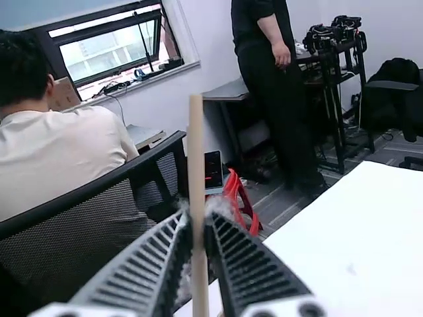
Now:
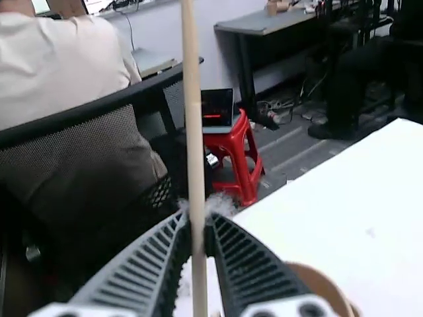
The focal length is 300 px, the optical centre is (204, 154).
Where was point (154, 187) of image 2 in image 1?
hidden
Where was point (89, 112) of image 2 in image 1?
[88, 192]
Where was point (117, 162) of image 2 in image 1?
[116, 235]
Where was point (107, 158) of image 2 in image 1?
[106, 233]
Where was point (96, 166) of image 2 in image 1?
[96, 242]
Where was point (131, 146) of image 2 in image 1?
[128, 219]
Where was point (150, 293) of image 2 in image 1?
on the gripper
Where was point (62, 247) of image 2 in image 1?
out of view
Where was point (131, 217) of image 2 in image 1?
hidden
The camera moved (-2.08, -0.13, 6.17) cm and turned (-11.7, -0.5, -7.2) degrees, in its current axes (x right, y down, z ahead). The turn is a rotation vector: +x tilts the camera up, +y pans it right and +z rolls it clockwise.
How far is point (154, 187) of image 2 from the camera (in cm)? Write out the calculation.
Same point in image 1: hidden, so can't triangulate
Depth ≈ 67.0 cm
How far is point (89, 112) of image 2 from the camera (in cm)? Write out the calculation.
Same point in image 1: (88, 192)
Lens distortion: small
With the camera's turn undone = (88, 192) rotated by (11.7, 0.5, 7.2) degrees = (91, 116)
Disparity in y = 116 − 112 = 4 px, too small to triangulate
Depth ≈ 51.4 cm
